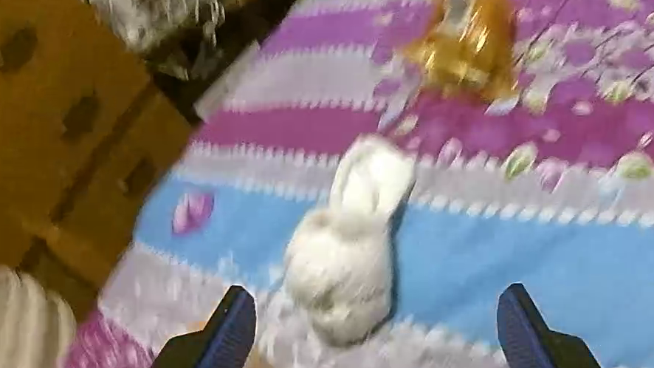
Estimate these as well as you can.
<question>Once the picture is given a quarter turn to the left, is the crumpled white wad at x=348, y=255 positioned lower or higher than the crinkled orange-gold wrapper at x=465, y=33?</question>
<answer>Lower.</answer>
<question>Should I tell a person facing the camera to turn to their right from the crinkled orange-gold wrapper at x=465, y=33 to find the crumpled white wad at x=348, y=255?</question>
<answer>Yes.</answer>
<question>To crop the crinkled orange-gold wrapper at x=465, y=33 out of the photo while keeping the crumpled white wad at x=348, y=255, which edge should you trim from: bottom or top?</question>
<answer>Top.</answer>
<question>Rotate this image 180 degrees: would the crumpled white wad at x=348, y=255 then appear lower than the crinkled orange-gold wrapper at x=465, y=33?</question>
<answer>No.</answer>
